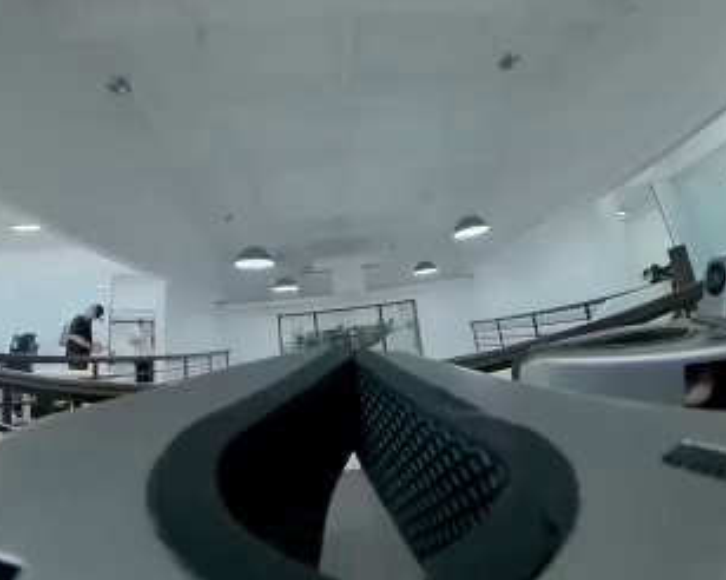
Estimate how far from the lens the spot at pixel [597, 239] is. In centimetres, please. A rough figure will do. approx. 463 cm
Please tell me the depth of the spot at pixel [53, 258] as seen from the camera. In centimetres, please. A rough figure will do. approx. 517 cm
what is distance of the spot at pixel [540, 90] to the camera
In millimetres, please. approx. 3590 mm
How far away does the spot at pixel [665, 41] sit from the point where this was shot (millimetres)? approx. 2261 mm
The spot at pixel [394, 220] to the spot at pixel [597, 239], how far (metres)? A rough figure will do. approx. 3.64 m
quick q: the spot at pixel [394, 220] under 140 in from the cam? no
